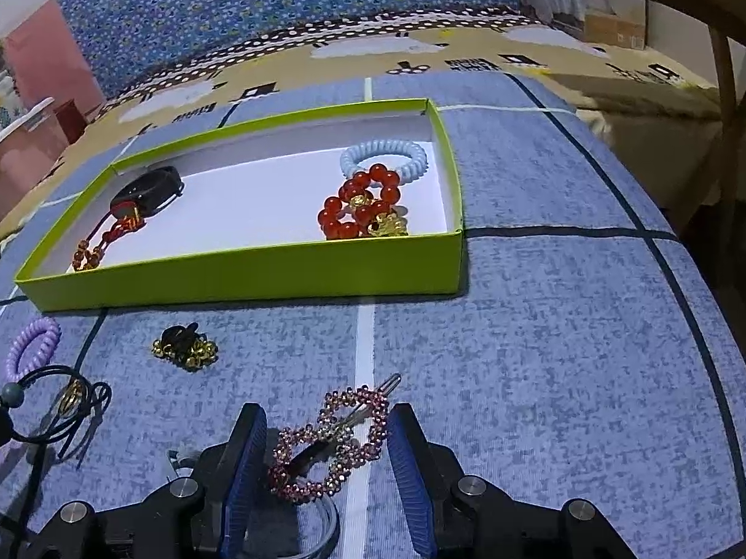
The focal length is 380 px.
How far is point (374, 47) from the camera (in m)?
0.76
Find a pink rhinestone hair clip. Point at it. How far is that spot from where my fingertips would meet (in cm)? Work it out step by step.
Where the fingertips would meet: pixel (326, 424), depth ≈ 12.9 cm
Pink rhinestone hair clip: pixel (336, 449), depth ≈ 12.3 cm
Ahead = object depth − fingertip depth = 12.3 − 12.9 = -0.6 cm
Right of the fingertips ≈ 0.3 cm
Down from the fingertips ≈ 0.7 cm
Straight-line distance = √(ahead² + right² + down²) = √((-0.6)² + 0.3² + 0.7²) = 1.0 cm
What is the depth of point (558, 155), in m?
0.20
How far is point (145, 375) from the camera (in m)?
0.16
